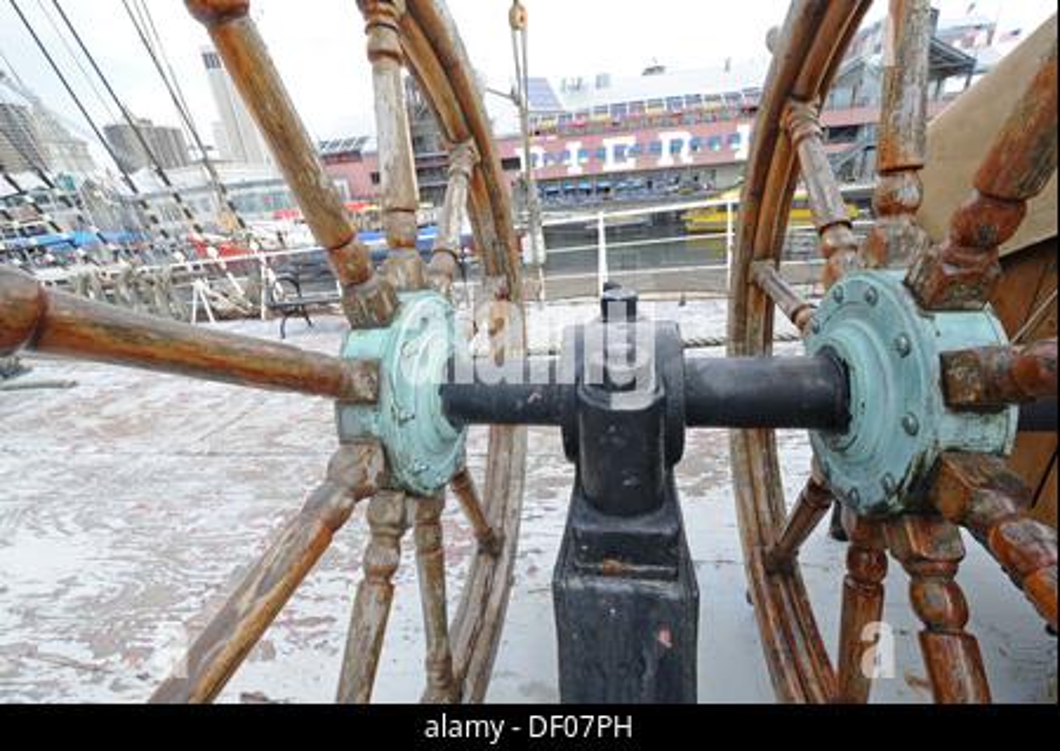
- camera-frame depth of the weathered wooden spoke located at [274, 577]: 25 inches.
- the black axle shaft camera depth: 29 inches.
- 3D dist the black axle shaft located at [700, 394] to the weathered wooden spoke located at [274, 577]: 20 inches.
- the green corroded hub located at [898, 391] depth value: 26 inches.
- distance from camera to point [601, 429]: 26 inches.
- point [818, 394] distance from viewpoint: 29 inches.
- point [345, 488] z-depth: 28 inches.
